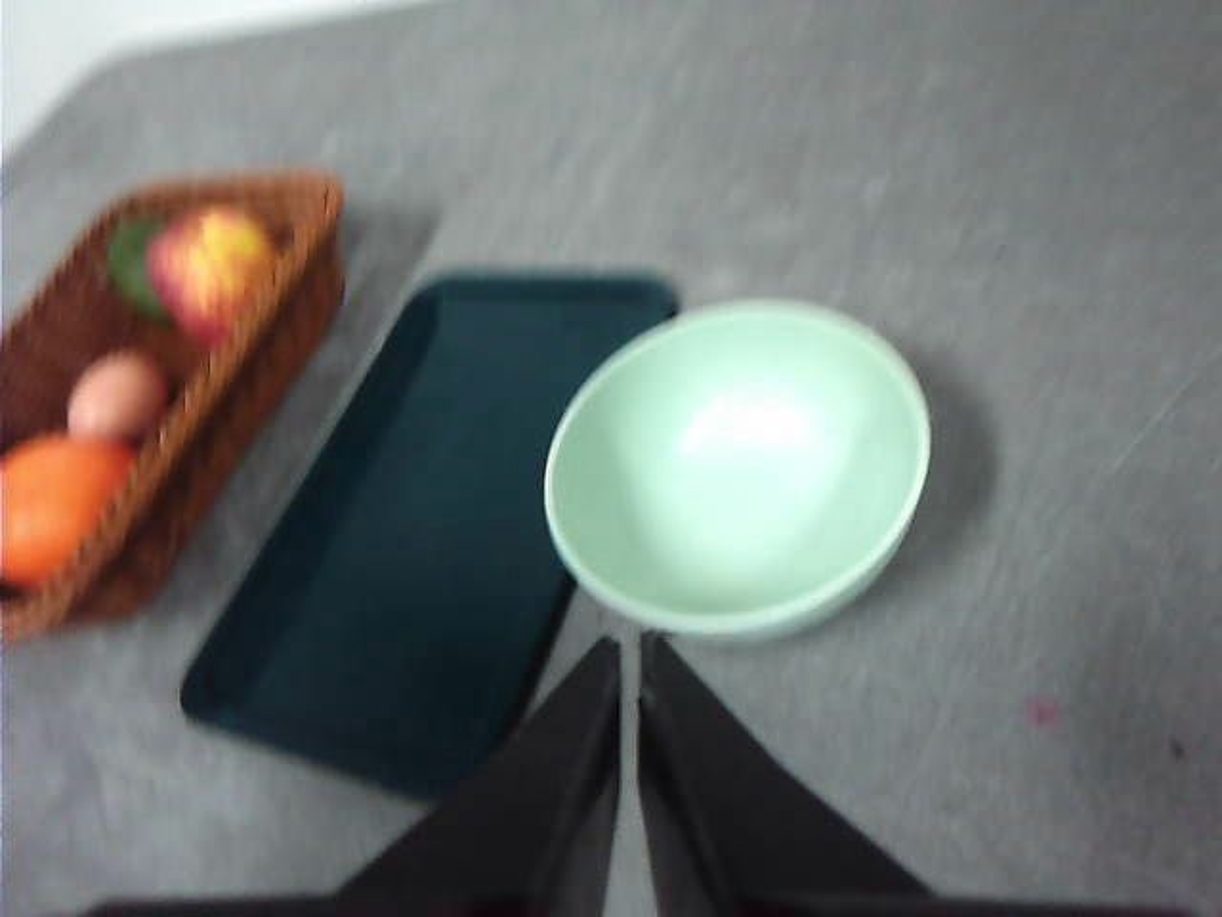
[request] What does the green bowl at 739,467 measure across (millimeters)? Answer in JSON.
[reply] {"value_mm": 135}
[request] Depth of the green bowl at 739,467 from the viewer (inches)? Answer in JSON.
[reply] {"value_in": 14.5}
